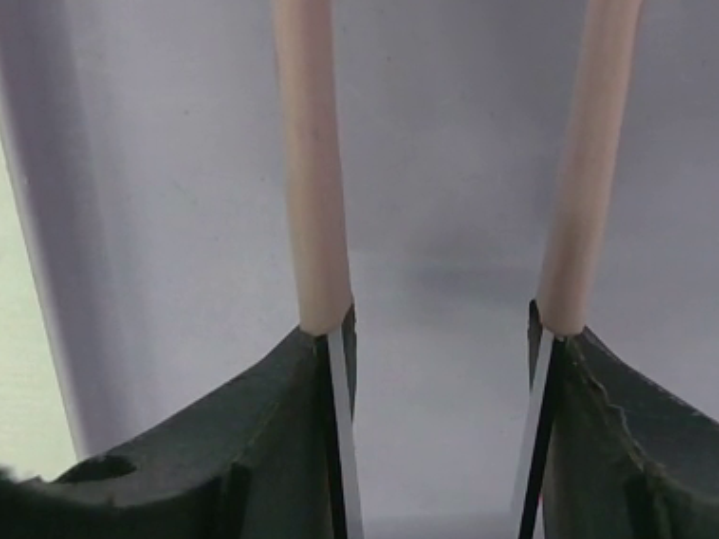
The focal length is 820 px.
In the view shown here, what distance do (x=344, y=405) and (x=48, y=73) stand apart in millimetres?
75

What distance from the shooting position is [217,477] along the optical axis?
0.07 m

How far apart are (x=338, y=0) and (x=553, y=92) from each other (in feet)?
0.14

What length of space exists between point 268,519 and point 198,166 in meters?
0.09

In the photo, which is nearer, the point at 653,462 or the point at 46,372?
the point at 653,462

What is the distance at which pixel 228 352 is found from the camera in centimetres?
17.7

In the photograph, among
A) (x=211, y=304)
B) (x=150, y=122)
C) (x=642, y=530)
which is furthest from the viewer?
(x=211, y=304)

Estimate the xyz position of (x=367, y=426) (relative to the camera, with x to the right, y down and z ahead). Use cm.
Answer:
(0.2, 3.5, 18.9)

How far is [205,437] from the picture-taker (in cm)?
8.7

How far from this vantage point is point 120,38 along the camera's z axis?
139mm

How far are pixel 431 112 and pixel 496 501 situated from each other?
0.11m

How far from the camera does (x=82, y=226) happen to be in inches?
6.23

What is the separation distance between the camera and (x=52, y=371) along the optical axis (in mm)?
179

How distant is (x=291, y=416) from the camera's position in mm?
94

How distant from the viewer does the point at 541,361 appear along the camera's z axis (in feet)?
0.40

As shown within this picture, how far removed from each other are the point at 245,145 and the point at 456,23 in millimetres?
44

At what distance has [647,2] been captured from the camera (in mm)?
135

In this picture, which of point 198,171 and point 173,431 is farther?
point 198,171

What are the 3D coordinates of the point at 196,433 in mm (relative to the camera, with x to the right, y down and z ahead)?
(-17, 17, 89)

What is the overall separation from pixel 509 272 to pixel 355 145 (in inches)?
1.67

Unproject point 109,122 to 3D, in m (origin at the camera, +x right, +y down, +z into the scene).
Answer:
(-0.043, -0.026, 0.147)

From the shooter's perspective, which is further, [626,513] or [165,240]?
[165,240]

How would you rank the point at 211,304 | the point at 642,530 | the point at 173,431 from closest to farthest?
the point at 642,530, the point at 173,431, the point at 211,304
